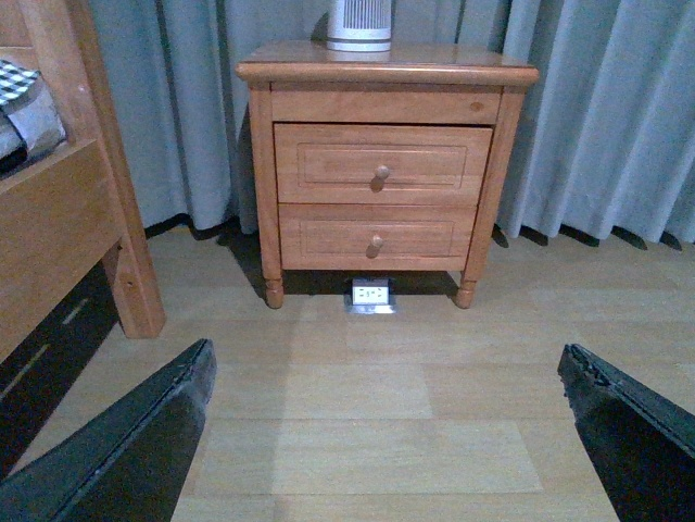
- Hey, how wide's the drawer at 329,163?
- 138 millimetres
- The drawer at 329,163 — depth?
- 762 millimetres
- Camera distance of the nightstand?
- 753 millimetres
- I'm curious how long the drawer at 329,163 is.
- 371 millimetres
